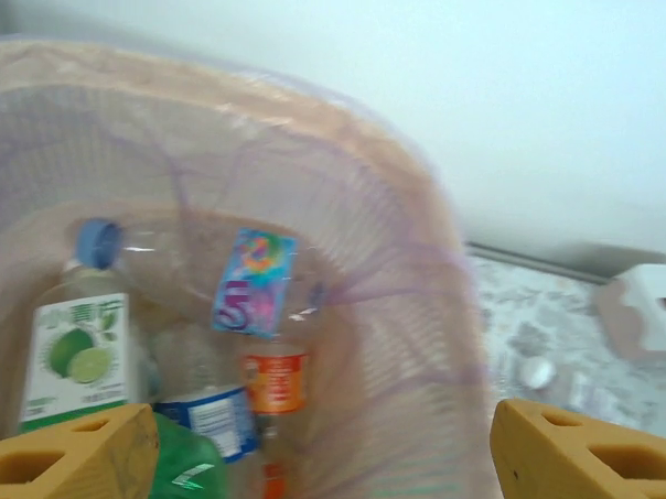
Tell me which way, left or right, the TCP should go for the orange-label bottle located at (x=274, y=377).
left
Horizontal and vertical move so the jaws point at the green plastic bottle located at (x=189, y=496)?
2.0 in left and 3.1 in down
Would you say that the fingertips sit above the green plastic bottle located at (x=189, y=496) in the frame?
yes
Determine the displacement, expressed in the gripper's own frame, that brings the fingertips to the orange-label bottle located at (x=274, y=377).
1.3 in left, 5.4 in down and 7.0 in forward
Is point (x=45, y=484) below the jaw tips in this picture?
yes
